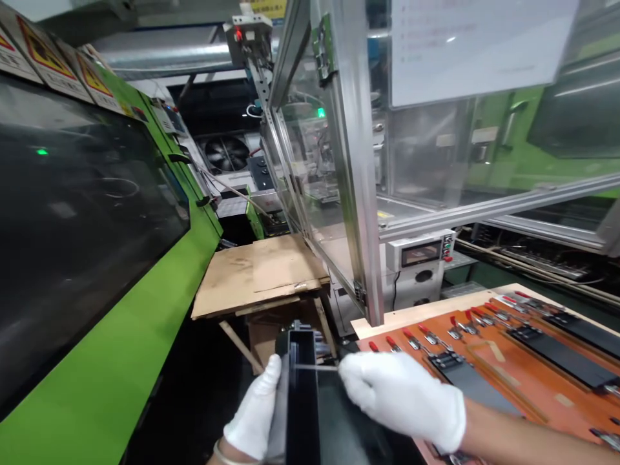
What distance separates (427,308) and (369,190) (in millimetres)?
927

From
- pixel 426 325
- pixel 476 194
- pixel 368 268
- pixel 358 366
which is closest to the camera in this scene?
pixel 358 366

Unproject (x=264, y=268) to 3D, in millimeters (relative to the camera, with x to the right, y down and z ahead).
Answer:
(-194, 199, 854)

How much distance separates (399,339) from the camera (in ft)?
2.42

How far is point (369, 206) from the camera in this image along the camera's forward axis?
285mm

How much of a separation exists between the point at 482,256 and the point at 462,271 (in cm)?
84.6

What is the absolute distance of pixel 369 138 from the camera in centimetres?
23.6

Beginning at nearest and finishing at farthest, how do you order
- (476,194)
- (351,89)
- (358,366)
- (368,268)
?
(351,89) < (358,366) < (368,268) < (476,194)

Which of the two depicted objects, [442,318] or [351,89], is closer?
[351,89]

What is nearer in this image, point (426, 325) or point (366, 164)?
point (366, 164)

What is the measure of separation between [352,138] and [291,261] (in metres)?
0.73

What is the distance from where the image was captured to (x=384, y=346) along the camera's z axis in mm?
720

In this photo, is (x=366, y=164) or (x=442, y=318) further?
(x=442, y=318)

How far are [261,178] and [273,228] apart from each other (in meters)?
1.53

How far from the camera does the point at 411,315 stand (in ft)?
2.87

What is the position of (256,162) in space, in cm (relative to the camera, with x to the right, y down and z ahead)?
(-107.8, -185.7, 404.9)

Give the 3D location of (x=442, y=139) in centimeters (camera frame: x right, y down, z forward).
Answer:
(55.5, -52.2, 87.8)

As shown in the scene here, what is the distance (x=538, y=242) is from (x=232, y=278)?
2.27 m

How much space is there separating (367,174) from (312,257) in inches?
27.10

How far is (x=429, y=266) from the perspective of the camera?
3.795 ft

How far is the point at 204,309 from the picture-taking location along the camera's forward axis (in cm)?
67.6

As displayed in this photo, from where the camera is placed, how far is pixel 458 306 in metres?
0.89

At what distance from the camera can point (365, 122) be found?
225mm
